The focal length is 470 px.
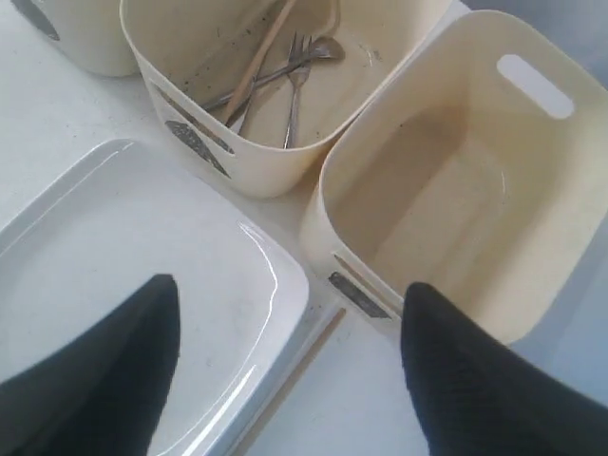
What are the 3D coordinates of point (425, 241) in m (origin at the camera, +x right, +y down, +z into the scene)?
(0.118, 0.031, 0.454)

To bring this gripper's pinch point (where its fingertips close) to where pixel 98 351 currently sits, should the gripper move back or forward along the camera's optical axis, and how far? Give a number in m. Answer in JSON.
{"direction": "back", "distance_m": 0.038}

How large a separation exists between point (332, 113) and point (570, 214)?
0.238 meters

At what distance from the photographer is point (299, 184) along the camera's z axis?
1.487ft

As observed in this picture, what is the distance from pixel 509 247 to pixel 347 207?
15.6 cm

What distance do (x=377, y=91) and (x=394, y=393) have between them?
0.841 feet

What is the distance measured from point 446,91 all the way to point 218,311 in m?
0.286

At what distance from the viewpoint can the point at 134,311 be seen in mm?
97

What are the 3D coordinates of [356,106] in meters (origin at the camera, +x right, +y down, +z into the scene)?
(0.057, -0.109, 0.494)

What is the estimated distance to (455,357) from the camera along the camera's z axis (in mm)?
88

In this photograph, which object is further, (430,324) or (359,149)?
(359,149)

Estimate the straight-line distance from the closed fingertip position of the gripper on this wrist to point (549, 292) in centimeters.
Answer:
26.8

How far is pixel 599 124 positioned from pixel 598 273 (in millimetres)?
179

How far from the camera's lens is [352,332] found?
16.44 inches

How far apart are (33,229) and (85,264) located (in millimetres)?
51

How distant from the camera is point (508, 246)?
1.465ft

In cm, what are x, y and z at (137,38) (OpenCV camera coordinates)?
(-11.7, -12.1, 33.5)

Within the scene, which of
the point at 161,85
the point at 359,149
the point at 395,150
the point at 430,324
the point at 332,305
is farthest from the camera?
the point at 395,150

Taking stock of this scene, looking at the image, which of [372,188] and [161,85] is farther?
[372,188]

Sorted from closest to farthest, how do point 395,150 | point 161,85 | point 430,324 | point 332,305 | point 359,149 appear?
point 430,324, point 161,85, point 359,149, point 332,305, point 395,150

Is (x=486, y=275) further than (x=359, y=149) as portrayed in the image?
Yes

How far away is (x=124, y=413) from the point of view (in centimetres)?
7.1

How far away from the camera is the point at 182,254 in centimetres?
41.5

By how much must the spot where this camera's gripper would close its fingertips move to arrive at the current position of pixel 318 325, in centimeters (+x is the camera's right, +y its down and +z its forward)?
(1.5, 7.1, 29.5)

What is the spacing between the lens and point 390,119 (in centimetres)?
41.3

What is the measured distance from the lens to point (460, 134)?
48.1cm

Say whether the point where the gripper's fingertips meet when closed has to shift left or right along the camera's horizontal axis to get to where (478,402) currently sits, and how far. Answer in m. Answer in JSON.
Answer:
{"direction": "right", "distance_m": 0.029}
